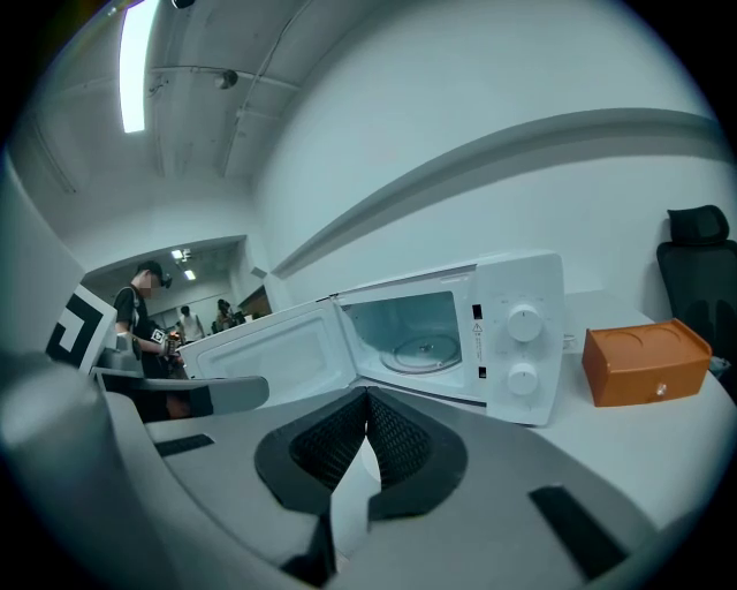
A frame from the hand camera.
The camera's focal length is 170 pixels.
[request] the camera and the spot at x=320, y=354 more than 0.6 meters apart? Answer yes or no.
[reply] No.
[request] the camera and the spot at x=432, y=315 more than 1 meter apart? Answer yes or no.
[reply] No.
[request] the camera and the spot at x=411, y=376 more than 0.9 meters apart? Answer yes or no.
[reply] No.
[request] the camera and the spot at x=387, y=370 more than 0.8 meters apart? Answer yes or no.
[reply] No.
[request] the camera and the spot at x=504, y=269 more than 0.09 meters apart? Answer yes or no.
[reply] Yes.
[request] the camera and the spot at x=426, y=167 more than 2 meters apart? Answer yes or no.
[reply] No.
